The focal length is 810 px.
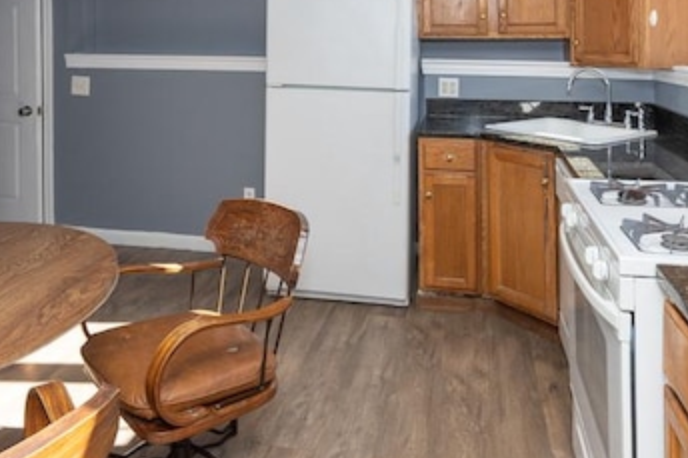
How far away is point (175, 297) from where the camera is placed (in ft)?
14.5

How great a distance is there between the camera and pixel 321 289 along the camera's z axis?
433 centimetres

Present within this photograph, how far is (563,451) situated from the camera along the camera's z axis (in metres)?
2.75

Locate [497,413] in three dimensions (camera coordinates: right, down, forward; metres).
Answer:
(0.55, 0.67, 3.03)

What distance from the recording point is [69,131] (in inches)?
211

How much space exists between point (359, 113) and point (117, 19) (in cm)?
207

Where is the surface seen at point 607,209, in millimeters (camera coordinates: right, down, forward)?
(684, -54, 2179)

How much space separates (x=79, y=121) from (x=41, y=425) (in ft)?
14.2

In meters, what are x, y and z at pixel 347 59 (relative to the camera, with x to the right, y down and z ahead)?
(0.01, -0.87, 4.14)

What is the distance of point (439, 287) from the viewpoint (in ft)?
14.0

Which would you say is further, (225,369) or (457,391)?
(457,391)

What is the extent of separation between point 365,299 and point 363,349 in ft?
2.13

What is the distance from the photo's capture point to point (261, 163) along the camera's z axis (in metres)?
5.17

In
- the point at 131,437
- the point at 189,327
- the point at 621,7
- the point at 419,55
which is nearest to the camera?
the point at 189,327

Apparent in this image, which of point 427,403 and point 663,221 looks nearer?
point 663,221

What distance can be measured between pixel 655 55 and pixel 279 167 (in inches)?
74.2

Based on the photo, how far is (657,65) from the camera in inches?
148

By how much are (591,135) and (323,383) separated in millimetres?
1966

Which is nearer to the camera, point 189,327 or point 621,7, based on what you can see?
point 189,327

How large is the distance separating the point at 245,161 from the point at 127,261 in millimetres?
980

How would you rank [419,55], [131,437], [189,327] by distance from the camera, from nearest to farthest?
[189,327] < [131,437] < [419,55]

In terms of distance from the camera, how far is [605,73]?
454cm

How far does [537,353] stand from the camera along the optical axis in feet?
12.0
